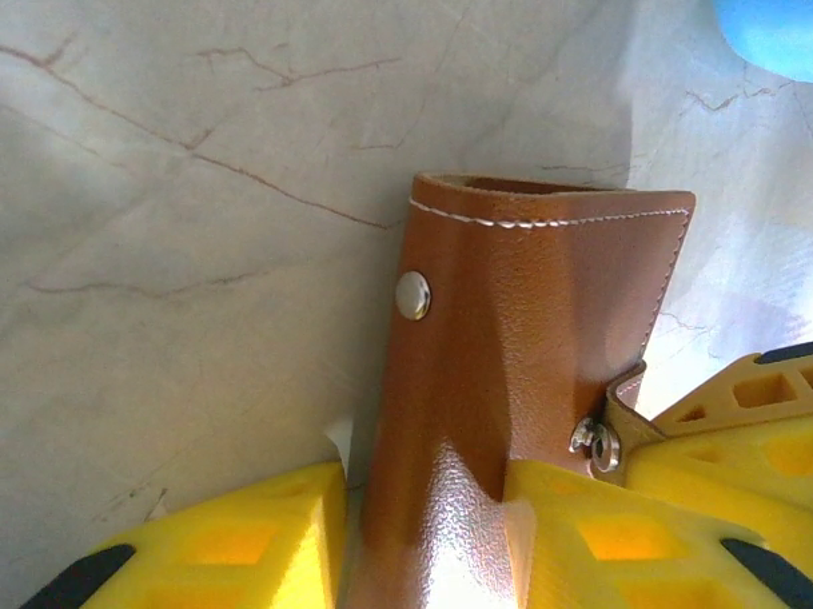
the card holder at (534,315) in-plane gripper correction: 1.7 cm to the right, 3.3 cm up
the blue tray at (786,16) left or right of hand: right
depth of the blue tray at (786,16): 9.9 cm
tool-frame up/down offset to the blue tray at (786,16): 7.6 cm up
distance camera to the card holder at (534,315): 8.1 cm
